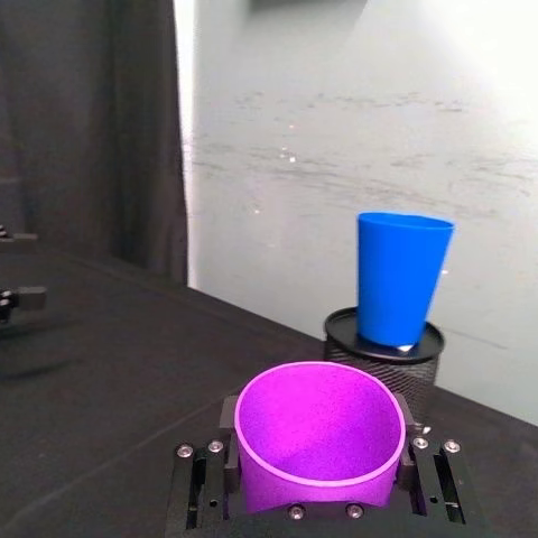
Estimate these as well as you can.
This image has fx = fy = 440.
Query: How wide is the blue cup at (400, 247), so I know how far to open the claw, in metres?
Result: Somewhere near 0.050 m.
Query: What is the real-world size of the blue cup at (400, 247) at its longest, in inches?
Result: I'd guess 3.7 in.
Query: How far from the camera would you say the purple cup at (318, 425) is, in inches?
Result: Looks like 6.5 in.
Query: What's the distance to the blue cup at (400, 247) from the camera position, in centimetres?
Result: Approximately 26.9 cm.
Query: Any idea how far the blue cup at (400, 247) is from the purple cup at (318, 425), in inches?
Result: Just about 5.5 in.
